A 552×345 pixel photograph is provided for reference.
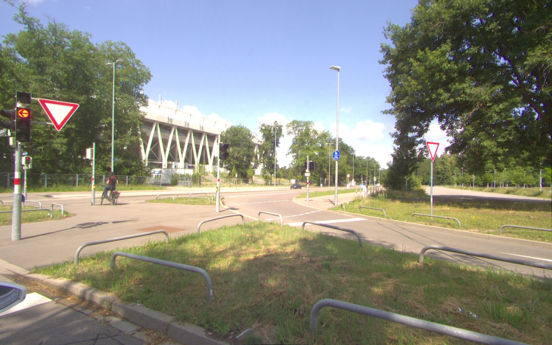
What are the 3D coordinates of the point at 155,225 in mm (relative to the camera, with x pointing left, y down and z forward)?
(3867, 1467, 9034)

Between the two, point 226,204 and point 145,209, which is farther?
point 226,204

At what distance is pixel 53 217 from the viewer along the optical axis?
1016 cm

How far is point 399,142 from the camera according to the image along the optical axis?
59.6 ft

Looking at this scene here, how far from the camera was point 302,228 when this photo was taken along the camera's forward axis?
8689mm

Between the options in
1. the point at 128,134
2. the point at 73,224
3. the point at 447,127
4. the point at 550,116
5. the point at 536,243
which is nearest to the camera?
the point at 536,243

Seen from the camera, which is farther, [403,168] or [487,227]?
[403,168]

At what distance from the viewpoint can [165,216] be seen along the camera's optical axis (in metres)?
11.0

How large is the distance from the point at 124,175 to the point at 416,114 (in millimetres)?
43367

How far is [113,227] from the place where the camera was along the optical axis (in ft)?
28.2

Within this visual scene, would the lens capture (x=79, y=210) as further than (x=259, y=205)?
No

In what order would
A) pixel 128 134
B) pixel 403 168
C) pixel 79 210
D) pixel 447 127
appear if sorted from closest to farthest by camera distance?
pixel 79 210 < pixel 447 127 < pixel 403 168 < pixel 128 134

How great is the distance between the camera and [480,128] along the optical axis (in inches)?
587

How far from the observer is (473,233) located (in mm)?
8666

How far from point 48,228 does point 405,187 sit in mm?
31683

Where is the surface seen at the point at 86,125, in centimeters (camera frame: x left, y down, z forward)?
(2827, -749, 4215)

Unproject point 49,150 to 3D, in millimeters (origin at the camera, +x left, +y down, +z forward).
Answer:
(31103, -3547, 38683)

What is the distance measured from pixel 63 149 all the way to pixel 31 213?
3153 cm

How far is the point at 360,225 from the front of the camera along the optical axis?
10.3 metres

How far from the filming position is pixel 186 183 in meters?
61.7

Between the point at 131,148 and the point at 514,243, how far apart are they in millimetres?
50232

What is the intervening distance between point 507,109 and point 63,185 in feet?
141

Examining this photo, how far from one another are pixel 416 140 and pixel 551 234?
11367 millimetres
